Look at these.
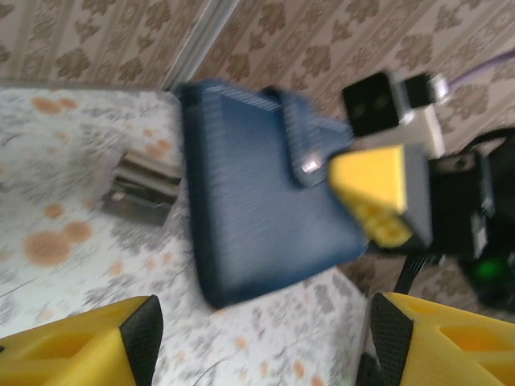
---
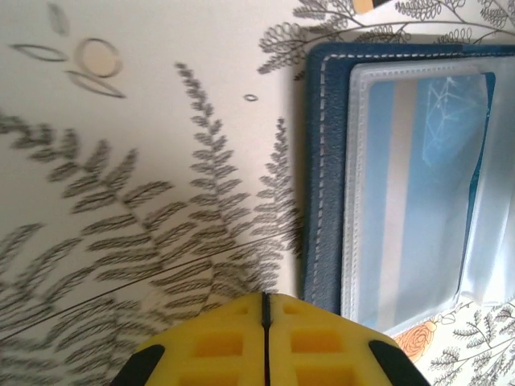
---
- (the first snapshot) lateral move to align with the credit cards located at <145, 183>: Left: 6.4 in
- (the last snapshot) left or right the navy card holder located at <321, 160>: Right
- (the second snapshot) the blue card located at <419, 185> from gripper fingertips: 2.4 in
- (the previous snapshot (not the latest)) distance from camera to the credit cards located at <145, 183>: 17.1 in
